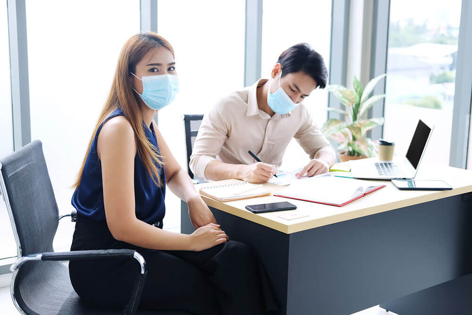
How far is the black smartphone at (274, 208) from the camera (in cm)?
148.0
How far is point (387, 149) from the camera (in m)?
2.154
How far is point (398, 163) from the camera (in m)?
1.975
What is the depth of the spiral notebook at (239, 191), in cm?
170.4
